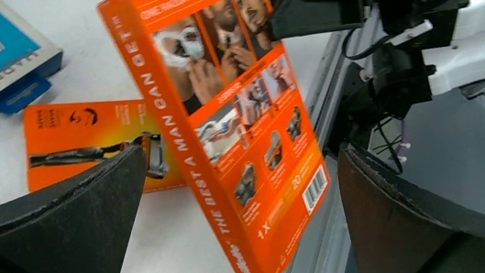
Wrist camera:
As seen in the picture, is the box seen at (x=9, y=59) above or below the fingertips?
The box seen at (x=9, y=59) appears above the fingertips in the picture.
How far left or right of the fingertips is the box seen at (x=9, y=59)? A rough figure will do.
Looks like 23 cm left.
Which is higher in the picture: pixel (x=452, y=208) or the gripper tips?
The gripper tips are higher in the picture.
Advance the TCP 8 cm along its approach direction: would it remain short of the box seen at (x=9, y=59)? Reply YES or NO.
YES
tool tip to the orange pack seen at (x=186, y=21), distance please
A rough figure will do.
Distance is 7 cm.
